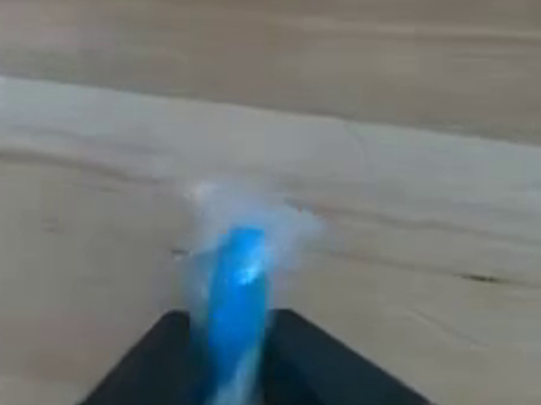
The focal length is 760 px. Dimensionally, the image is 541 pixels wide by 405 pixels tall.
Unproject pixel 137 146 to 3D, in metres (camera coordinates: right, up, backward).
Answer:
(-0.017, 0.007, -0.097)

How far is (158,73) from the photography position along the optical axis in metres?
0.095

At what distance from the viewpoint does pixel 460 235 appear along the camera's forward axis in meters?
0.104

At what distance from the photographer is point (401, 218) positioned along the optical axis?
0.336 feet

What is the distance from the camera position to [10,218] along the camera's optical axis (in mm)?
98

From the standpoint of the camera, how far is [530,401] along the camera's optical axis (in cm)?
11.1

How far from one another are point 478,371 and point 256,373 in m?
0.031

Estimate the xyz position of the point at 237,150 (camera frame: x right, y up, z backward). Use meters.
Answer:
(-0.005, 0.007, -0.098)

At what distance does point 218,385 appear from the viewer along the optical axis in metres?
0.102

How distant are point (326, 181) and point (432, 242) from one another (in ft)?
0.054

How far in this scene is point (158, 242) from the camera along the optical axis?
10.0 centimetres

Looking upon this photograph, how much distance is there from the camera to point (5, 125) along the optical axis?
3.72 inches

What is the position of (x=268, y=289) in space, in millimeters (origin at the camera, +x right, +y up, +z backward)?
(-1, -12, -103)

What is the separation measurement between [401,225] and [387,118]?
0.047 feet

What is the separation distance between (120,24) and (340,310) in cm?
4.8

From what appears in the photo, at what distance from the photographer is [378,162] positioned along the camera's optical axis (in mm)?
100

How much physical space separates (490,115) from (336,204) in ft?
0.072
